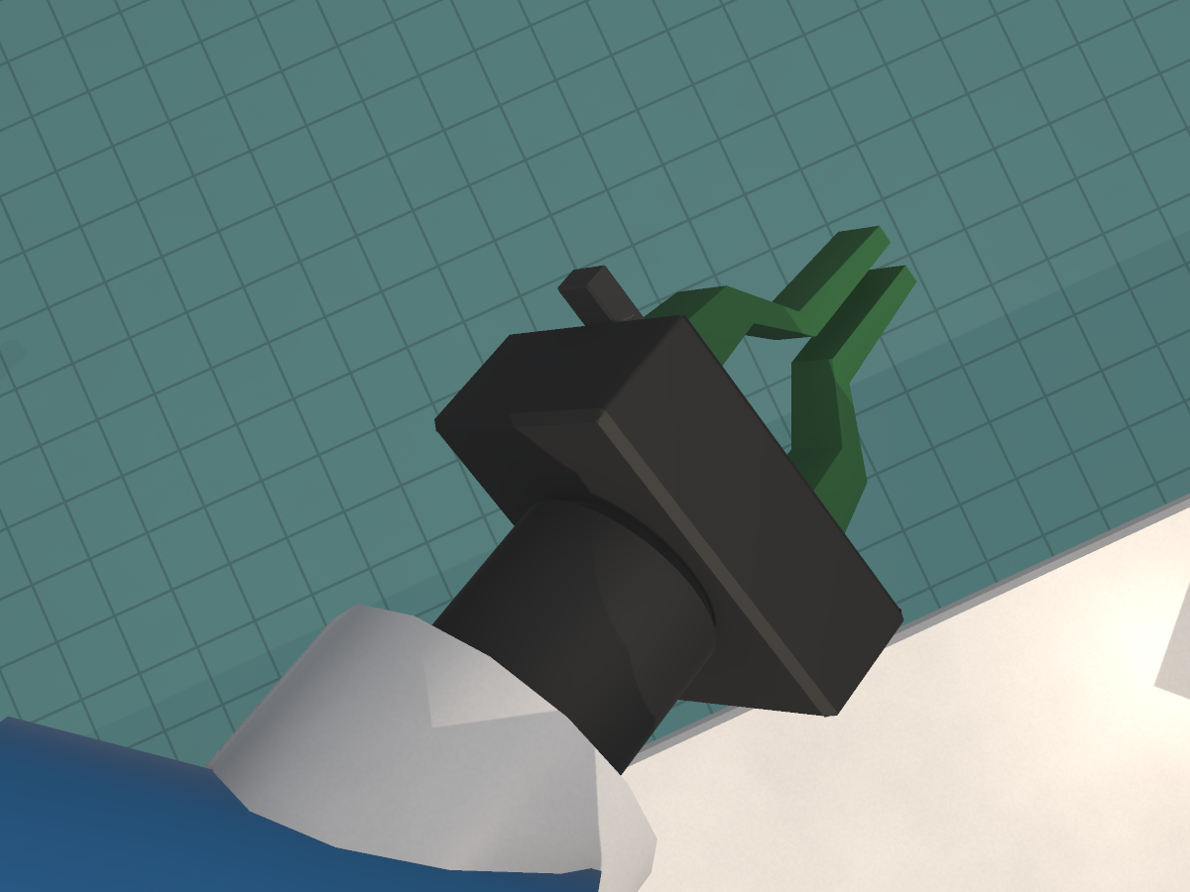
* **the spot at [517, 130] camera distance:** 1.28 metres
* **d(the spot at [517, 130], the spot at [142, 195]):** 0.23 metres
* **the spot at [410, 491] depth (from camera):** 1.26 metres
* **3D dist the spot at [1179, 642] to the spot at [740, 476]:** 0.24 metres
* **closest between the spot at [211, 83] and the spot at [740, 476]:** The spot at [740, 476]
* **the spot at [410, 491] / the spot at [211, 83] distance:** 0.27 metres
